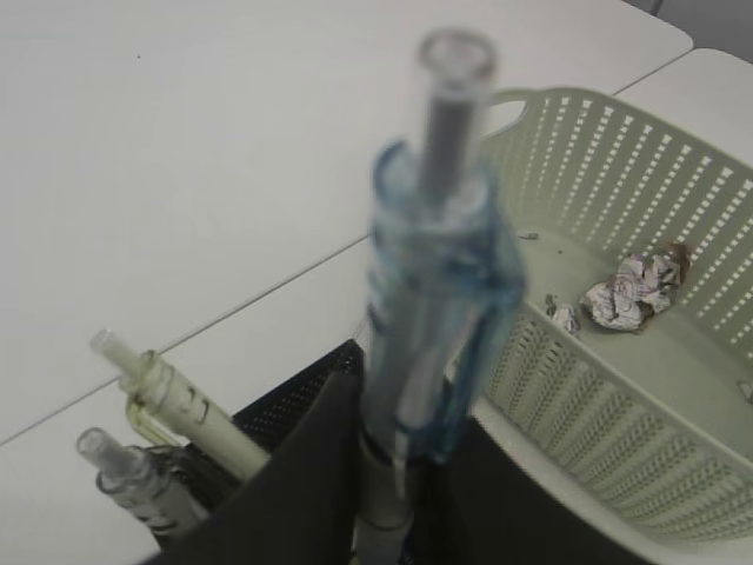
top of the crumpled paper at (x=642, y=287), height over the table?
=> 35 mm
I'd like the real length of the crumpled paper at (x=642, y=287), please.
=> 64 mm
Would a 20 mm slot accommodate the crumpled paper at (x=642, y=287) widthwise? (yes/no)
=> No
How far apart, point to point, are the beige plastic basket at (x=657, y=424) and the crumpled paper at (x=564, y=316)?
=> 88 mm
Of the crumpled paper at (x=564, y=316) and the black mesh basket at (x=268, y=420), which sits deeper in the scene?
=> The crumpled paper
